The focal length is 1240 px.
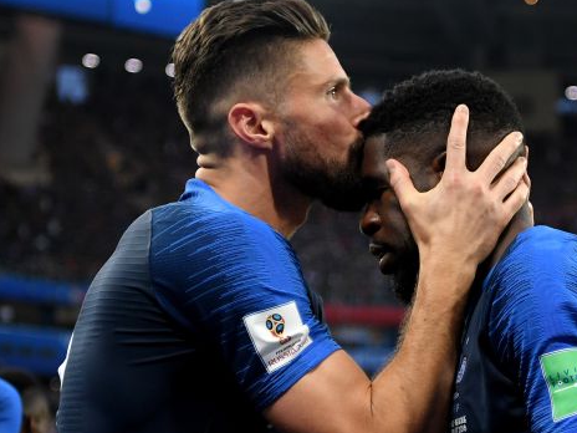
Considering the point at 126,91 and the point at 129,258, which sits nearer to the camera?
the point at 129,258

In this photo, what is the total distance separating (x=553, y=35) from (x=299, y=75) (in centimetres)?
3752

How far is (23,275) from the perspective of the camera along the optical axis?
28142 millimetres

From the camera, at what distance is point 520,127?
2.44 m

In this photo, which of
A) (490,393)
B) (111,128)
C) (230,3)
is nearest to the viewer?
(490,393)

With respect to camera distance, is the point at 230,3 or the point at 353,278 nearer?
the point at 230,3

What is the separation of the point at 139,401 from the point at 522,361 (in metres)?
0.74

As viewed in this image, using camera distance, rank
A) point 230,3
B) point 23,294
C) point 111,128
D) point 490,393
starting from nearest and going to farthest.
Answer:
1. point 490,393
2. point 230,3
3. point 23,294
4. point 111,128

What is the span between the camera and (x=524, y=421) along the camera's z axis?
202cm

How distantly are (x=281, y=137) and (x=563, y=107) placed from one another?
39.5m

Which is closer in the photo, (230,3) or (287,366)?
(287,366)

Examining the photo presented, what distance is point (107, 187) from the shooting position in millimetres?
32254

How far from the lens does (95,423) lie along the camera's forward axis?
234 cm

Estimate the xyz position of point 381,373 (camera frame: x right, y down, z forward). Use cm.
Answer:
(17, 28, 224)

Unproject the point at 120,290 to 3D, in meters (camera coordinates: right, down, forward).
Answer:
(-0.32, 0.14, 2.34)

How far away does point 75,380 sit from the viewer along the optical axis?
241 cm

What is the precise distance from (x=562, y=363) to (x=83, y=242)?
28.5 meters

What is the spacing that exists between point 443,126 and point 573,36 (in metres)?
37.9

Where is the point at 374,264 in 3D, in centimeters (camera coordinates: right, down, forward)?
(219, 121, 3154)

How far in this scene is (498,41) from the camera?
36.9 m

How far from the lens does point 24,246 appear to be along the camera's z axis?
28.8m

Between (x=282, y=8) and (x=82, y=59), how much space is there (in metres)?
34.1

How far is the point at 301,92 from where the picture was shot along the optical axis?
260 cm
